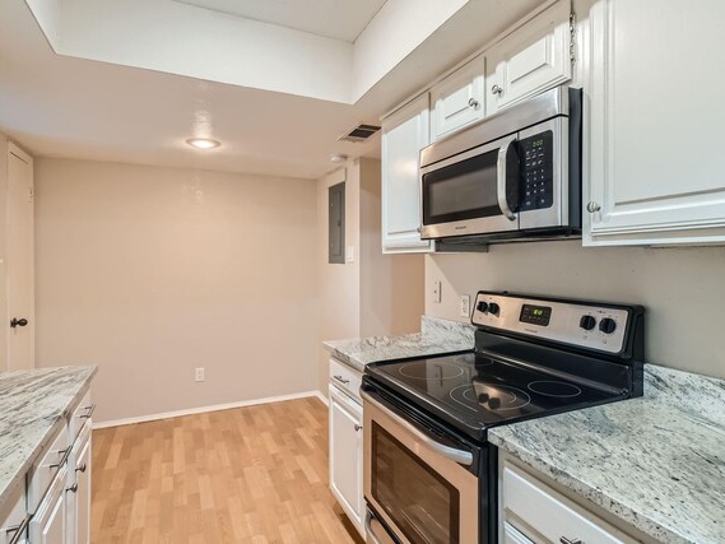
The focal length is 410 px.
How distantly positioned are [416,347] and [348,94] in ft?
4.33

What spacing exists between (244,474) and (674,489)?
2.42 meters

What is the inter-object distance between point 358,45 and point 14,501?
82.9 inches

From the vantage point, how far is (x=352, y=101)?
2.10m

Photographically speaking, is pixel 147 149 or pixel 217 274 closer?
pixel 147 149

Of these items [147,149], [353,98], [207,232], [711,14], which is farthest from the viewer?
[207,232]

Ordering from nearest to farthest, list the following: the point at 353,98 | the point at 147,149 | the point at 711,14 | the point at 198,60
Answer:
the point at 711,14
the point at 198,60
the point at 353,98
the point at 147,149

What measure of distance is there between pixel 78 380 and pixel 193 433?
1.79 metres

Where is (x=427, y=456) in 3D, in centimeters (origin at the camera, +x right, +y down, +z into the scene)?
(21, 58, 131)

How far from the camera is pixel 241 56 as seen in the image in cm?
184

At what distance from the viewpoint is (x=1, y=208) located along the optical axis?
257cm

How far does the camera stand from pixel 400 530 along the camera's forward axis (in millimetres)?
1518

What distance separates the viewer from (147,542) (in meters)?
2.00

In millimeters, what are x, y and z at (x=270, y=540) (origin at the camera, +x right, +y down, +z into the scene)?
(-446, 1307, 2019)

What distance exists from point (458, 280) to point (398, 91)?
981 millimetres

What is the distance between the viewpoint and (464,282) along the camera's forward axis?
213cm

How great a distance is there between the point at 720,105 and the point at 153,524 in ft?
9.09

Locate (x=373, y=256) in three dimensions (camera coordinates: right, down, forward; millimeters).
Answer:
(91, -122, 3287)

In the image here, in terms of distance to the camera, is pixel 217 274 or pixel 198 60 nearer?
pixel 198 60

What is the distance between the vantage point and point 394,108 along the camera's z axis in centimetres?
214

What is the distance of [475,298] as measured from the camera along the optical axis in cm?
199

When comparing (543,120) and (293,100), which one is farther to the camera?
(293,100)

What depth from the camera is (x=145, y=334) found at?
3505mm
